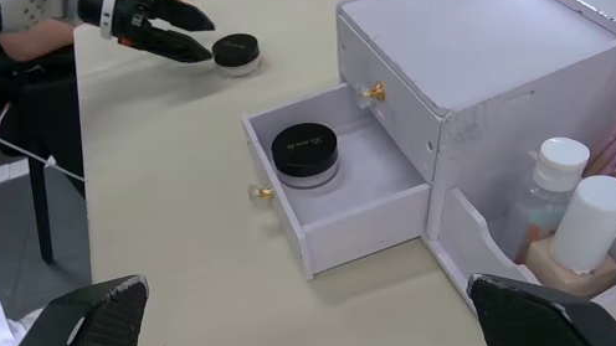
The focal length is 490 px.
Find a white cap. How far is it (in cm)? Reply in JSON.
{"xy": [602, 202], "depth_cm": 21.3}
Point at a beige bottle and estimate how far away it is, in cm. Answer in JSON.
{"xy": [571, 262], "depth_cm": 23.8}
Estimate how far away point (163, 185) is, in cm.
42.9
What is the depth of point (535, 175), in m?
0.252
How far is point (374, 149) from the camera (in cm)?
39.8
